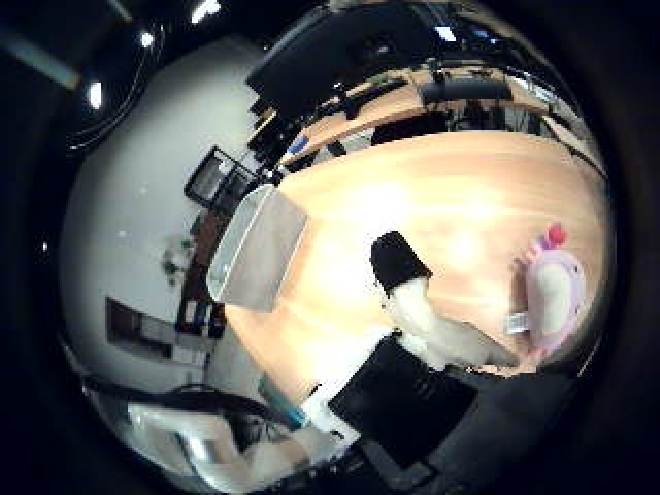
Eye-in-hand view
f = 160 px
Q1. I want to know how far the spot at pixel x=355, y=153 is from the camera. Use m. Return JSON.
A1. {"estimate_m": 0.498}

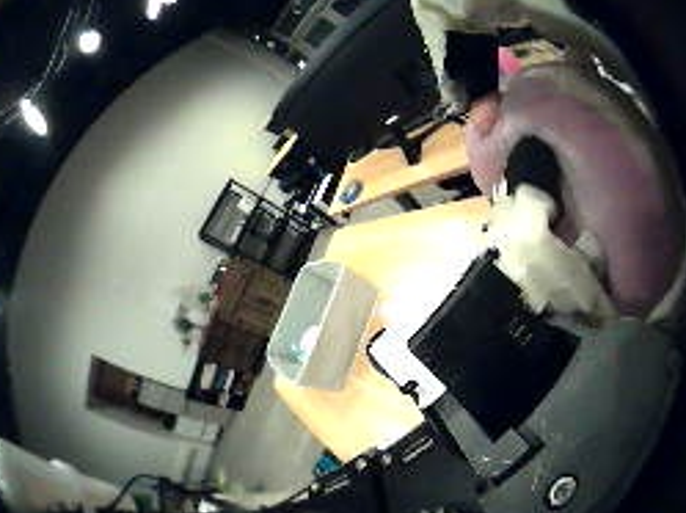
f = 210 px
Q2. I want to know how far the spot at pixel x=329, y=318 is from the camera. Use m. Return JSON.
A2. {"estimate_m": 0.492}

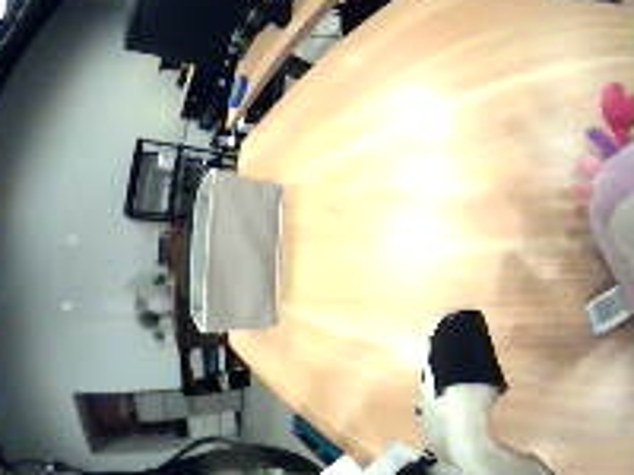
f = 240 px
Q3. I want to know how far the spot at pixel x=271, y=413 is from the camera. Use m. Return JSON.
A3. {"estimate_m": 2.026}

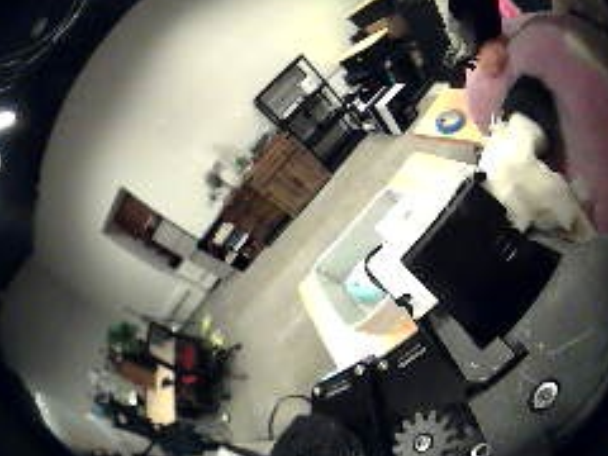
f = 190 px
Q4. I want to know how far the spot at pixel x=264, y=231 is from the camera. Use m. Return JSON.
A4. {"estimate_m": 2.662}

